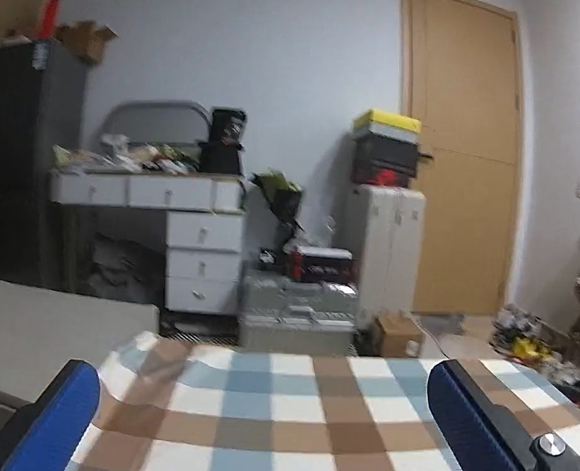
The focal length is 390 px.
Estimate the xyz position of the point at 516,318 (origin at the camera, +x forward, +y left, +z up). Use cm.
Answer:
(193.5, -131.7, -45.9)

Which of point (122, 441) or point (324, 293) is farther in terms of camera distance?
point (324, 293)

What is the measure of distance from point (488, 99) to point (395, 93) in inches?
26.25

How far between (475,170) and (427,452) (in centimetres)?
223.4

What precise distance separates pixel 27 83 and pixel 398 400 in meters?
2.046

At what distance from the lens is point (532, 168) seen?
7.303 feet

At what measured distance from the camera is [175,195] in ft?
5.479

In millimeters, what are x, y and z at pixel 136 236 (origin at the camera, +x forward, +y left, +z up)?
(2090, 872, -2)

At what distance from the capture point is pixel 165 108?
200.6cm

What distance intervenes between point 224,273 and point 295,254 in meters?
0.396

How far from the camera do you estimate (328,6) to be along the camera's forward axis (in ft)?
6.759

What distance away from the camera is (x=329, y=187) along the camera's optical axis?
2206 mm

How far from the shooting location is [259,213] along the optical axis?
2.118 metres

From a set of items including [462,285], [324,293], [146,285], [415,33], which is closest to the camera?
[324,293]

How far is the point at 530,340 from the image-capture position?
1.576m

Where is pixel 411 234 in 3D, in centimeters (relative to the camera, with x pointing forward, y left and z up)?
(173.5, -56.2, 0.6)

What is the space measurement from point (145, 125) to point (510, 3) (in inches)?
104.21

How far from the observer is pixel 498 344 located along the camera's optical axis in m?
1.719

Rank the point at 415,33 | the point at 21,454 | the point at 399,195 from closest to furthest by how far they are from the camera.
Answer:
the point at 21,454, the point at 399,195, the point at 415,33

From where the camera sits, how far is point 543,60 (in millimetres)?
2009

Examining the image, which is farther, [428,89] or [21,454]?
[428,89]

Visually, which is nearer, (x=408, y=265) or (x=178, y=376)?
(x=178, y=376)

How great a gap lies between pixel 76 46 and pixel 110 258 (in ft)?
4.173
